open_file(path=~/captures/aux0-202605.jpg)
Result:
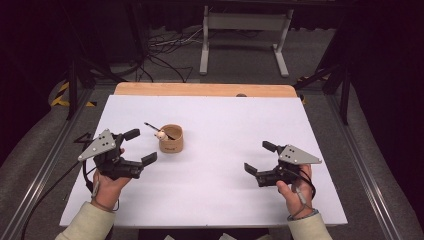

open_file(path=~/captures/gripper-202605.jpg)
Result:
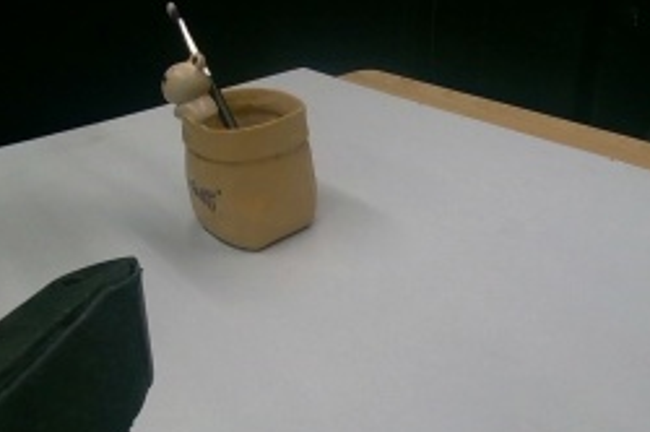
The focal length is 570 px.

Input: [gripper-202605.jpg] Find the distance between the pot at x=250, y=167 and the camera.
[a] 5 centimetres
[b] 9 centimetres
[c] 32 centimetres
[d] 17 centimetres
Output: c
